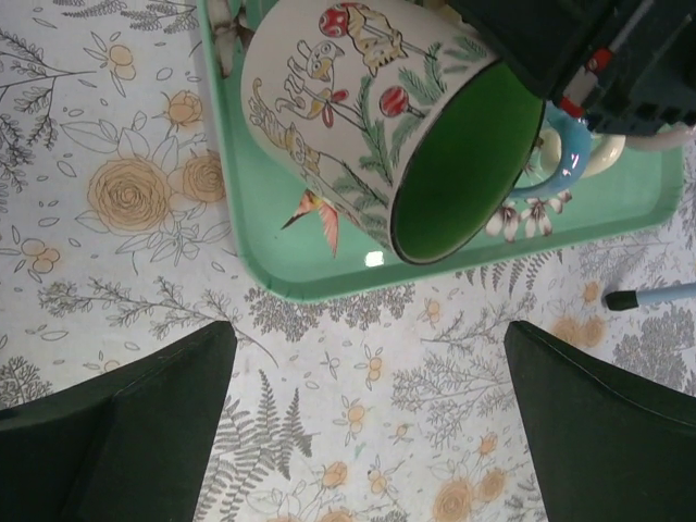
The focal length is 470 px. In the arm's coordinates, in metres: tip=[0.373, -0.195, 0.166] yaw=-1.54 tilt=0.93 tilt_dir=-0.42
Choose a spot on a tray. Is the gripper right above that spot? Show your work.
Tray: pixel (275, 256)
Spot straight below the gripper: (246, 283)
Gap right in the image ~ 0.017 m
Gap up in the image ~ 0.016 m
Image right, in the arm's axes = (cos(yaw), sin(yaw)) = (cos(-1.54), sin(-1.54)) = (0.031, -1.000)
Image up, in the arm's axes = (-sin(yaw), cos(yaw)) = (1.000, 0.031)
Move = gap right * image right + gap up * image up = 0.017 * (0.031, -1.000) + 0.016 * (1.000, 0.031) = (0.017, -0.017) m
Goal = tip + move = (0.373, -0.195) + (0.017, -0.017) = (0.390, -0.212) m
Distance to move = sqrt(0.017**2 + (-0.017)**2) = 0.024 m
Lined up (within 0.02 m)? 0.024 >= 0.02, so no
